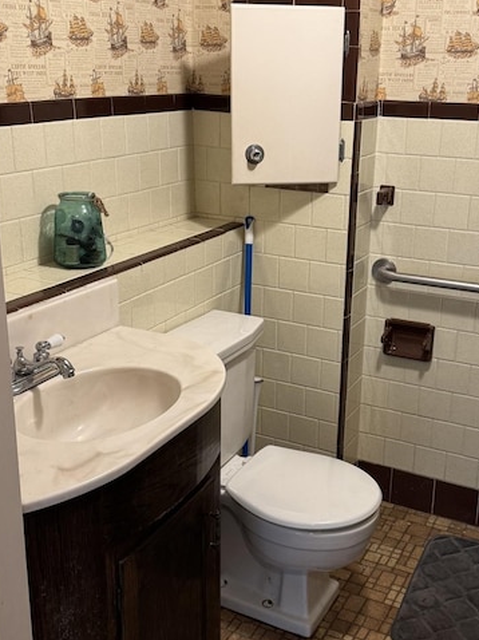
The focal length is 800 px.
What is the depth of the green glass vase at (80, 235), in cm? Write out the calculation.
Opposite edges: (79, 191), (79, 269)
Actual size ≈ 20.9 cm
Size in pixels = 269 - 191 = 78 px
Distance = focal length · actual size / size in pixels = 800 · 20.9 / 78 = 214.4 cm
